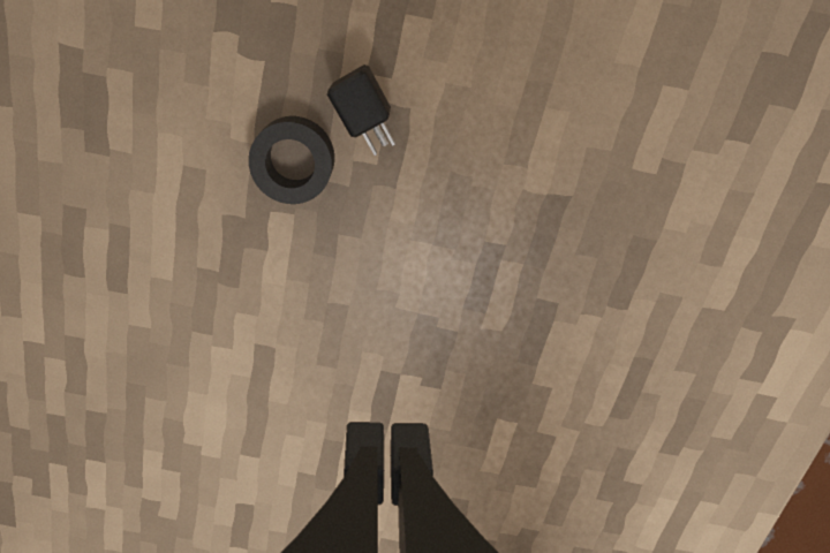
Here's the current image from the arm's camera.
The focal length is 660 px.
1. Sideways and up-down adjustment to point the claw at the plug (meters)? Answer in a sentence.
Adjust 0.012 m left and 0.023 m up.
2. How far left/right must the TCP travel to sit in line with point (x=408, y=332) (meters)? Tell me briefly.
Close to 0.023 m right.
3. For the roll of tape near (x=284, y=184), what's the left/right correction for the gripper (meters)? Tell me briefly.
Just about 0.062 m left.
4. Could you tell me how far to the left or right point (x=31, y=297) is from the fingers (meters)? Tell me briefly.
0.261 m left, more or less.
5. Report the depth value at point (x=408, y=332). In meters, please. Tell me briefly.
Around 0.490 m.
